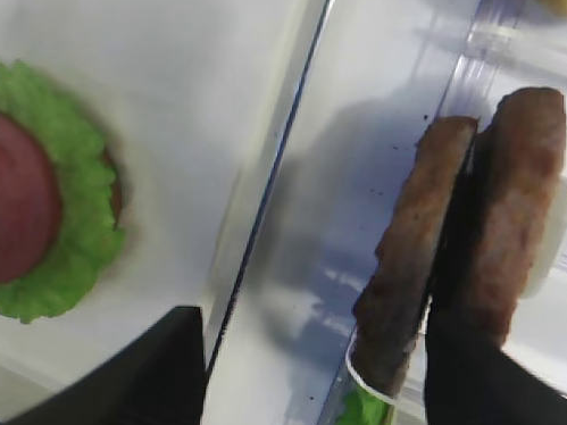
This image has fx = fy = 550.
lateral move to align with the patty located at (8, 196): 13.4 cm left
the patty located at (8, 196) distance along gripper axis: 12.3 cm
